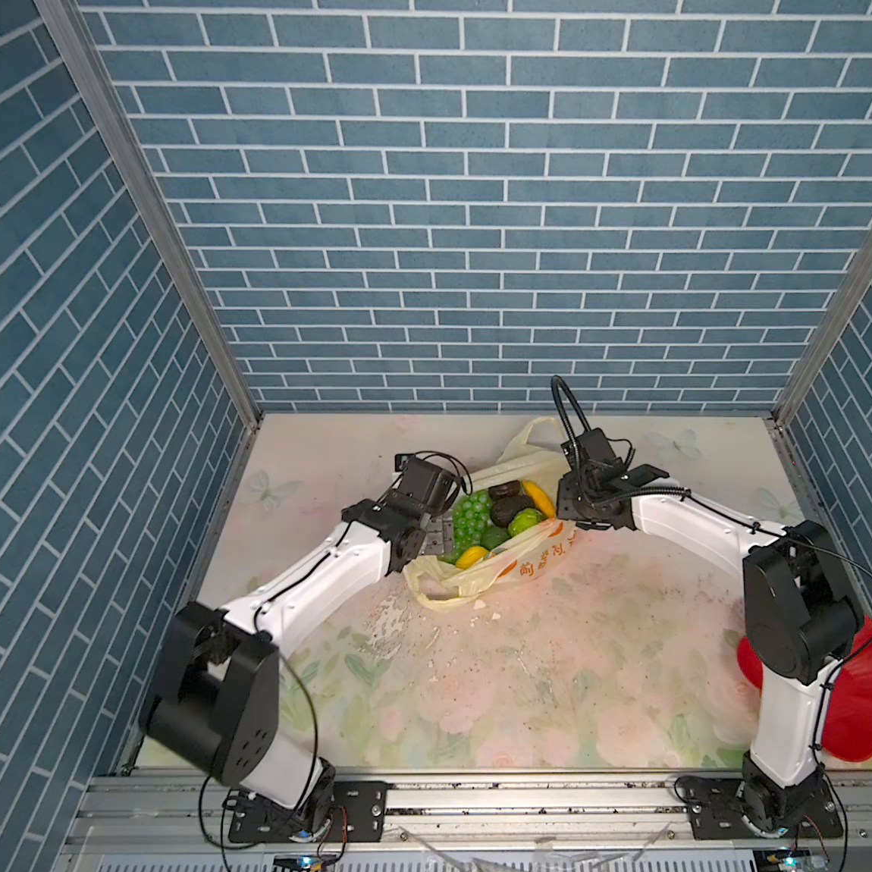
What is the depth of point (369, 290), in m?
1.036
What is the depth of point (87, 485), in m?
0.764
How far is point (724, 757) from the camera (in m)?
0.800
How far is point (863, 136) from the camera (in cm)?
83.9
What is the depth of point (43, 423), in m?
0.695
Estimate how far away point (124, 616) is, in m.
0.845
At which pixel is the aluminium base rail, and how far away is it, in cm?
(483, 836), 74.5 cm
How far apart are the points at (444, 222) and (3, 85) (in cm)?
56.2
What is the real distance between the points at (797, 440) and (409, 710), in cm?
99.5
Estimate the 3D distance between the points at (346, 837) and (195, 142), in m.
1.011
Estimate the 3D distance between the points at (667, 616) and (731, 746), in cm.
20.6
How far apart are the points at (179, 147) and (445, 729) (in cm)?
96.0
